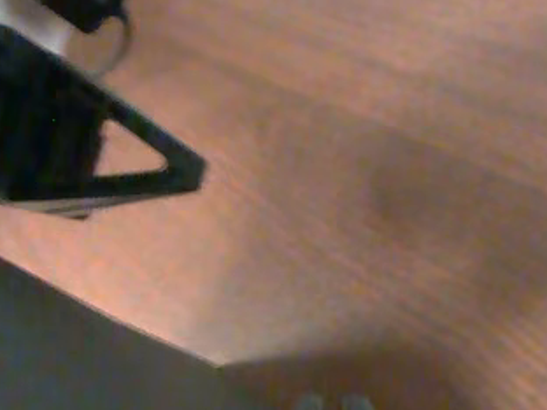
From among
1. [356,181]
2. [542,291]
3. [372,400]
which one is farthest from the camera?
[356,181]

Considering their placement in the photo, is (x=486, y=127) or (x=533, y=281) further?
(x=486, y=127)

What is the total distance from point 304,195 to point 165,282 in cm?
12.0

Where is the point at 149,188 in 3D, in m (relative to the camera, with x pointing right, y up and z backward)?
(-0.051, 0.007, -0.244)

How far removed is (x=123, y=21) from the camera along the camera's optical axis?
641mm

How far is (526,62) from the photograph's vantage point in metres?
0.32

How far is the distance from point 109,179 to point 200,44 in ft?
1.04

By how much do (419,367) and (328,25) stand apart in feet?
0.91

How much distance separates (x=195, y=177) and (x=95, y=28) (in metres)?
0.10

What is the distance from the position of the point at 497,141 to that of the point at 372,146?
0.08m

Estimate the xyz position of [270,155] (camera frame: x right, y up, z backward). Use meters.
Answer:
(-0.001, 0.035, -0.409)

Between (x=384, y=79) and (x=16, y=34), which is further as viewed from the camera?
(x=384, y=79)

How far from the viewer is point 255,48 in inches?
18.94

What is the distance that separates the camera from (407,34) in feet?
1.27

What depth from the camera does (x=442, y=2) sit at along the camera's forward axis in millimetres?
381

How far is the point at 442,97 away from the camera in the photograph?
345 mm

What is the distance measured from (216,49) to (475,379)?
0.37 metres

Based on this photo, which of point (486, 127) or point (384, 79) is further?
point (384, 79)

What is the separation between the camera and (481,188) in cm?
30.1

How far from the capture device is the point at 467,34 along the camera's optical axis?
357 millimetres

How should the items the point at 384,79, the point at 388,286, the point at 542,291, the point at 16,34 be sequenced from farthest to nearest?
the point at 384,79 → the point at 388,286 → the point at 542,291 → the point at 16,34

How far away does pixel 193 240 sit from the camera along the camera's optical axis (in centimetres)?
41.4

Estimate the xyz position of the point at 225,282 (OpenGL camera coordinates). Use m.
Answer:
(-0.030, -0.051, -0.378)
